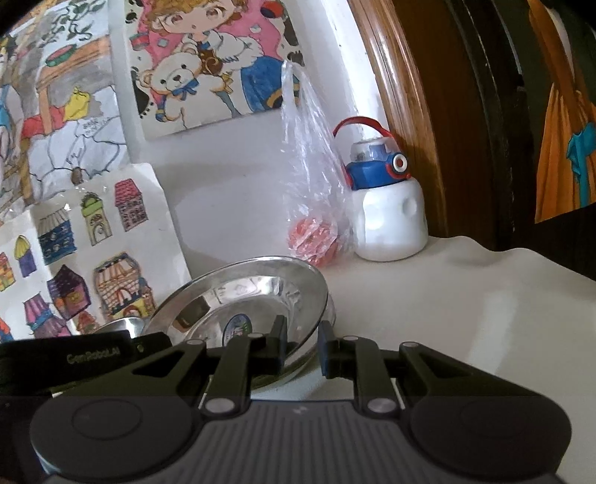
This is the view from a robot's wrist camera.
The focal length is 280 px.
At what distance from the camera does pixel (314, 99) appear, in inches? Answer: Depth: 11 inches.
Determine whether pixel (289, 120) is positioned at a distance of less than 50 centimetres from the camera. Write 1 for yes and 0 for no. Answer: 1
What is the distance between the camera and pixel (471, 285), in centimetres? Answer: It's 25 centimetres away.
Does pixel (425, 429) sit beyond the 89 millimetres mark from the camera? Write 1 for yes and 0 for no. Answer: 0
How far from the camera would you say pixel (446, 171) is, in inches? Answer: 14 inches from the camera.
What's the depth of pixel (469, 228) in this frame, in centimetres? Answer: It's roughly 42 centimetres from the lens.
